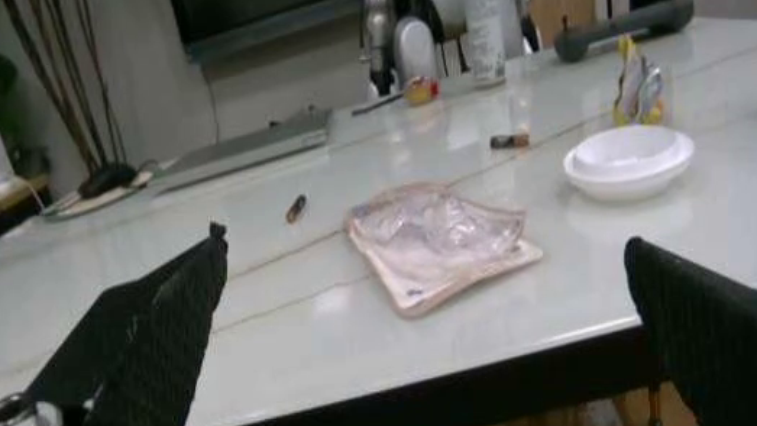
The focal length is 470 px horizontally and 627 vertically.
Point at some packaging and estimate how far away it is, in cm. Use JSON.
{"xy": [442, 241], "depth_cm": 35.0}
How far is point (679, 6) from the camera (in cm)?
75.4
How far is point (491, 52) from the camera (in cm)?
76.4
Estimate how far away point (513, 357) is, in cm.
25.0
